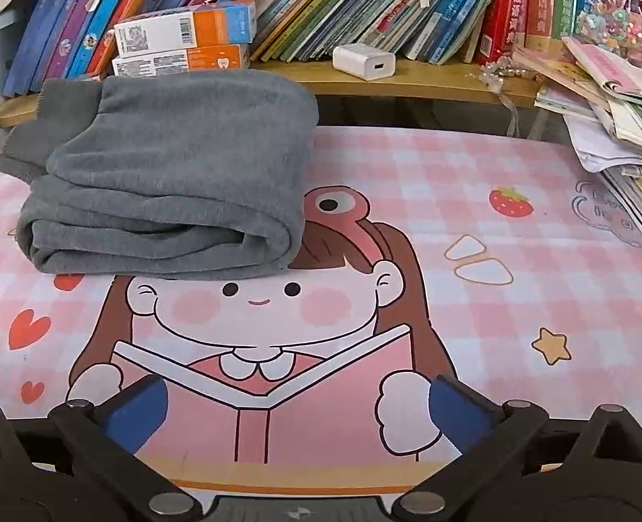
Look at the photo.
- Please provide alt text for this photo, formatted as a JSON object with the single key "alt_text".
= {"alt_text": "A folded grey cloth rests on a pink checked surface printed with a cartoon girl, with a shelf of books behind it and black gripper jaws in the foreground."}
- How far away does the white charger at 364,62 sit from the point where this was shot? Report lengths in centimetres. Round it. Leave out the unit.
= 39
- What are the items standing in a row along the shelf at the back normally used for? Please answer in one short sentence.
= They are books, which are normally used for reading.
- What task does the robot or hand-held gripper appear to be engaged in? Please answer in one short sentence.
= It appears to be folding or handling a grey cloth item on a table.
